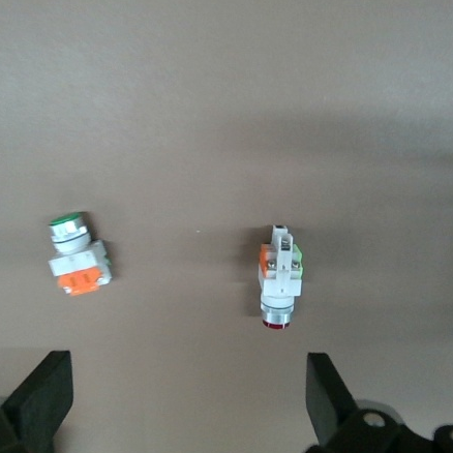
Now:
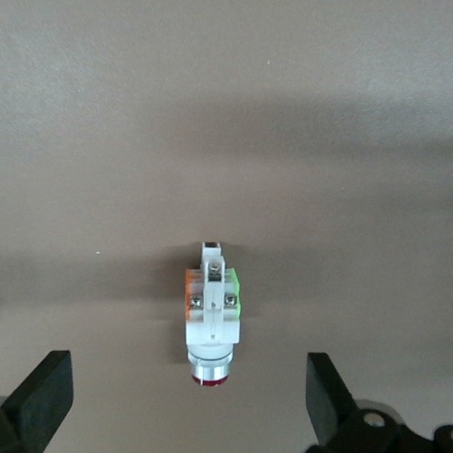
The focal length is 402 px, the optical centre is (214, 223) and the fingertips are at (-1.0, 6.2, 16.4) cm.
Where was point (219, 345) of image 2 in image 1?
[286, 298]
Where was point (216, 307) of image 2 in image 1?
[285, 269]
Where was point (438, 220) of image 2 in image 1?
[449, 213]
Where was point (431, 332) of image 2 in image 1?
[445, 300]
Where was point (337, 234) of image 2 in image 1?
[372, 221]
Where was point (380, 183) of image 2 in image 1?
[404, 184]
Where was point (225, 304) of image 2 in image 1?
[292, 267]
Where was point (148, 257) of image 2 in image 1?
[233, 235]
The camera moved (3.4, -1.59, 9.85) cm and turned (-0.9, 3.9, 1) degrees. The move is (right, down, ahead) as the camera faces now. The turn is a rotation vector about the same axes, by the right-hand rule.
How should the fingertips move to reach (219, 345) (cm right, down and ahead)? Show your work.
Match in image 1: (286, 298)
Lens distortion: small
With the camera's turn undone = (286, 298) rotated by (0.9, -3.9, -1) degrees = (259, 290)
Shift in y = 290 − 345 = -55 px
Pixels from centre = 290 − 223 = 67 px
Depth = (focal length × move down − pixels from centre × move ahead) / shift = (402 × (-1.59) − 67 × 9.85) / (-55) = (-639.18 − 659.95) / (-55) = -1299.13 / (-55) = 23.6 cm
Right of the camera = (x − centre x) × depth / focal length = (219 − 214) × 23.6 / 402 = 0.3 cm
Down from the camera = (y − centre y) × depth / focal length = (345 − 223) × 23.6 / 402 = 7.2 cm
Offset = (right, down, depth) − fingertips = (0.3, 7.2, 23.6) − (-1.0, 6.2, 16.4) = (1.3, 1.0, 7.2) cm
Between the fingers? no
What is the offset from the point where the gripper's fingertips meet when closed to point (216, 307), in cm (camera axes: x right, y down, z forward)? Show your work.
Match in image 1: (285, 269)
Lens distortion: small
With the camera's turn undone = (285, 269) rotated by (0.9, -3.9, -1) degrees = (258, 261)
Shift in y = 261 − 307 = -46 px
Pixels from centre = 261 − 223 = 38 px
Depth = (focal length × move down − pixels from centre × move ahead) / shift = (402 × (-1.59) − 38 × 9.85) / (-46) = (-639.18 − 374.3) / (-46) = -1013.48 / (-46) = 22.0 cm
Right of the camera = (x − centre x) × depth / focal length = (216 − 214) × 22.0 / 402 = 0.1 cm
Down from the camera = (y − centre y) × depth / focal length = (307 − 223) × 22.0 / 402 = 4.6 cm
Offset = (right, down, depth) − fingertips = (0.1, 4.6, 22.0) − (-1.0, 6.2, 16.4) = (1.1, -1.6, 5.6) cm
Between the fingers? no
